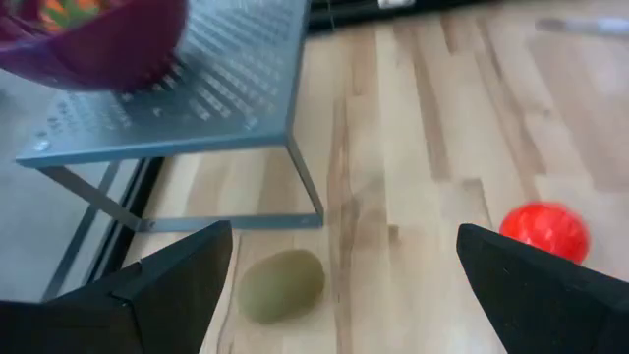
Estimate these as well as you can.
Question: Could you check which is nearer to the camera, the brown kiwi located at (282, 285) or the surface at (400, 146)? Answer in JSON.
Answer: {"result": "brown kiwi located at (282, 285)"}

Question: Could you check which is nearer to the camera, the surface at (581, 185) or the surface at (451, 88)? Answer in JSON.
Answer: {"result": "surface at (581, 185)"}

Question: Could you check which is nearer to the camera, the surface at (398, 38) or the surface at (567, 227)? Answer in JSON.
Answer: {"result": "surface at (567, 227)"}

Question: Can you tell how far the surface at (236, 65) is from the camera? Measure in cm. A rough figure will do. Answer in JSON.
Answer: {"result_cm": 24}

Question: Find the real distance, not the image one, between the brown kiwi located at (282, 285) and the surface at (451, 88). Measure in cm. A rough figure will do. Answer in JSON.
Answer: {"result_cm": 29}

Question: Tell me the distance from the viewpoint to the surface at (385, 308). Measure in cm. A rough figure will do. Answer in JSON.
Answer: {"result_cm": 25}

